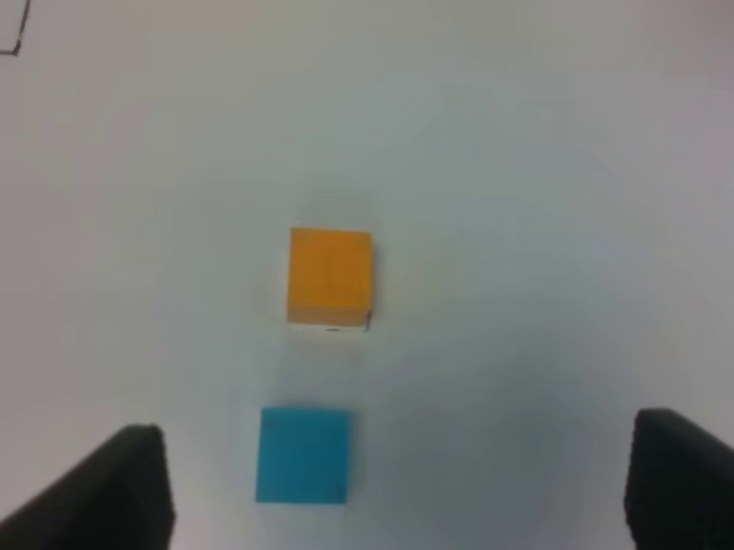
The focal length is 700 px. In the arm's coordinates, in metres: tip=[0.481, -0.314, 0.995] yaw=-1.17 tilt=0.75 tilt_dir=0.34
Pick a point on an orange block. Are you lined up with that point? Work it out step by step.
Orange block: at (329, 274)
Where the gripper would land if lowered straight down: (331, 502)
Gap right in the image ≈ -0.002 m
Gap up in the image ≈ 0.105 m
Image right, in the arm's axes = (cos(yaw), sin(yaw)) = (cos(-1.17), sin(-1.17)) = (0.390, -0.921)
Image up, in the arm's axes = (-sin(yaw), cos(yaw)) = (0.921, 0.390)
Move = gap right × image right + gap up × image up = -0.002 × (0.390, -0.921) + 0.105 × (0.921, 0.390) = (0.096, 0.043) m
Target = tip + move = (0.481, -0.314) + (0.096, 0.043) = (0.577, -0.271) m
Length of the move = √(0.096² + 0.043²) = 0.105 m
Lined up (within 0.02 m)? 0.105 ≥ 0.02, so no
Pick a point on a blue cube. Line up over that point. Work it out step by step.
Blue cube: at (304, 441)
Where the gripper would land if lowered straight down: (331, 502)
Gap right in the image ≈ -0.012 m
Gap up in the image ≈ 0.026 m
Image right, in the arm's axes = (cos(yaw), sin(yaw)) = (cos(-1.17), sin(-1.17)) = (0.390, -0.921)
Image up, in the arm's axes = (-sin(yaw), cos(yaw)) = (0.921, 0.390)
Move = gap right × image right + gap up × image up = -0.012 × (0.390, -0.921) + 0.026 × (0.921, 0.390) = (0.019, 0.021) m
Target = tip + move = (0.481, -0.314) + (0.019, 0.021) = (0.500, -0.293) m
Length of the move = √(0.019² + 0.021²) = 0.028 m
Lined up to begin with (within 0.02 m)? 0.028 ≥ 0.02, so no
